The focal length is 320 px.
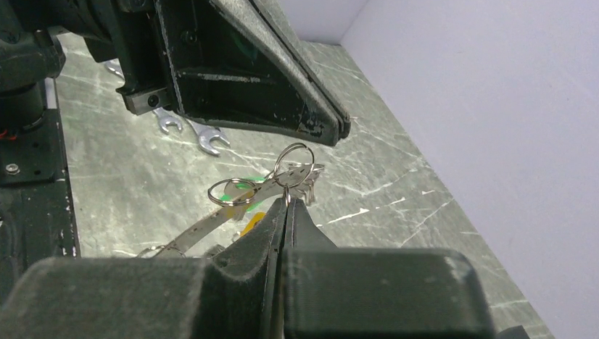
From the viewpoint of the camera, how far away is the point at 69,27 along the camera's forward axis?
7.72 inches

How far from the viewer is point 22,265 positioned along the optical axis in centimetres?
31.0

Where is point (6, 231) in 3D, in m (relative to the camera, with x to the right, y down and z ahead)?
(-0.298, 0.063, 0.320)

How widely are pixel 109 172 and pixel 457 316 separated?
0.458m

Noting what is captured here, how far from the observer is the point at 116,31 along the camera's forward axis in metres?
0.138

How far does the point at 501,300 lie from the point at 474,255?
9.1 cm

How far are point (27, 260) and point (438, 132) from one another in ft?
2.486

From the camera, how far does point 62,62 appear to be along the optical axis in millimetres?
350

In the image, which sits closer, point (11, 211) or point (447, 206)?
point (11, 211)

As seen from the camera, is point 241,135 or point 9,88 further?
point 241,135

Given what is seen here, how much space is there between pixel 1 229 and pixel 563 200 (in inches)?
32.28

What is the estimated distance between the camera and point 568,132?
0.544m

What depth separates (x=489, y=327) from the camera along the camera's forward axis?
2.9 cm

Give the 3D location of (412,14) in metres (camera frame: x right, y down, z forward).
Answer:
(0.277, -0.377, 0.757)

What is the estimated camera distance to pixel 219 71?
146mm

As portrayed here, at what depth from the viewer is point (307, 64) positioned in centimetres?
13.4

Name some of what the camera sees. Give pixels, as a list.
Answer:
- flat silver key (196, 228)
- thin silver keyring (306, 172)

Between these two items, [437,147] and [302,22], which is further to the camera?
[302,22]
